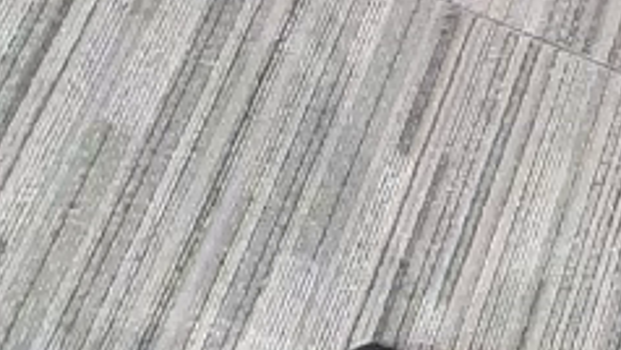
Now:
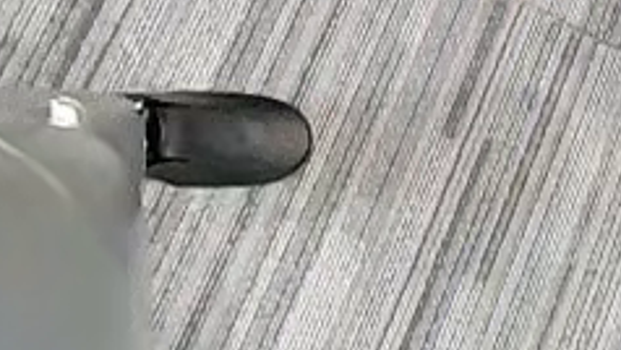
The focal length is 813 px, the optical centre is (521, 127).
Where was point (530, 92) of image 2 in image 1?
[488, 104]
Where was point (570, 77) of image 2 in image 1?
[530, 86]
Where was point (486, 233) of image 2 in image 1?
[448, 251]
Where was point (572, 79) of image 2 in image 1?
[533, 89]
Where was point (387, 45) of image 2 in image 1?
[336, 65]
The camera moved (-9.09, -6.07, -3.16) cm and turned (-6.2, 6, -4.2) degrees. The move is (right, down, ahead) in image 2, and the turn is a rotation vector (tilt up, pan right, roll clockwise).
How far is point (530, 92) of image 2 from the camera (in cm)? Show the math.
In image 1: (488, 104)
Lens distortion: small
Without the rotation = (488, 104) rotated by (6.2, -6, 4.2) degrees = (406, 9)
Disparity in x = 406 - 530 = -124 px
Pixels from centre = 406 - 521 = -115 px
Depth = (focal length · move right - pixels from centre · move ahead) / disparity = (813 · (-9.09) - (-115) · (-3.16)) / (-124) = (-7390.17 - 363.4) / (-124) = -7753.57 / (-124) = 62.5 cm
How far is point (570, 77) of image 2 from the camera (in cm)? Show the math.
In image 1: (530, 86)
Lens distortion: small
Without the rotation = (530, 86) rotated by (6.2, -6, 4.2) degrees = (451, -6)
Disparity in x = 451 - 570 = -119 px
Pixels from centre = 451 - 521 = -70 px
Depth = (focal length · move right - pixels from centre · move ahead) / disparity = (813 · (-9.09) - (-70) · (-3.16)) / (-119) = (-7390.17 - 221.2) / (-119) = -7611.37 / (-119) = 64.0 cm
